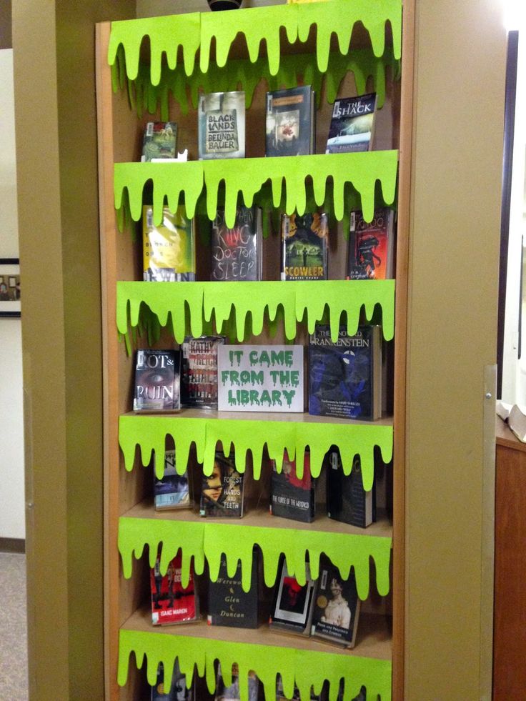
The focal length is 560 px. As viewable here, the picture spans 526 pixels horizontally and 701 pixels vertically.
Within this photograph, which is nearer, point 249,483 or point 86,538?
point 86,538

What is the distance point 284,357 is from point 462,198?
63 centimetres

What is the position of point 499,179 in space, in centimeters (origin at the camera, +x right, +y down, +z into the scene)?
(53, -38, 124)

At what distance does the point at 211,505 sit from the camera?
1.56 meters

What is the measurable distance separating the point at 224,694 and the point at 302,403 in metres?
0.86

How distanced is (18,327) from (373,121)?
87.1 inches

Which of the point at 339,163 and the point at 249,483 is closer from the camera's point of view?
the point at 339,163

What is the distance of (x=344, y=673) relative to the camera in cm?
142

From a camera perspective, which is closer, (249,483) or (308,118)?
(308,118)

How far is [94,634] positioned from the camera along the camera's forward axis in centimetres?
151

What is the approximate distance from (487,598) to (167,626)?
856 millimetres

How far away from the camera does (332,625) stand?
149 centimetres

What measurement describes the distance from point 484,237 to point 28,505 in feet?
4.26

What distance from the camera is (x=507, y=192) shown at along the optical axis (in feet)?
5.32

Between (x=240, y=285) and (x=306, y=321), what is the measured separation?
288 millimetres

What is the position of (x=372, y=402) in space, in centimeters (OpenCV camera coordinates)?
(29, 14, 146)

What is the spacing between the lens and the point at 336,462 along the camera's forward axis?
5.01 feet

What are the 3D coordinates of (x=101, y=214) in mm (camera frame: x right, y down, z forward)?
(-436, -368, 1495)

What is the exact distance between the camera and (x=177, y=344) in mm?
1768

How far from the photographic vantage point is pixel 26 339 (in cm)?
140

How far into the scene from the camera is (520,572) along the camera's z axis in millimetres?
1371
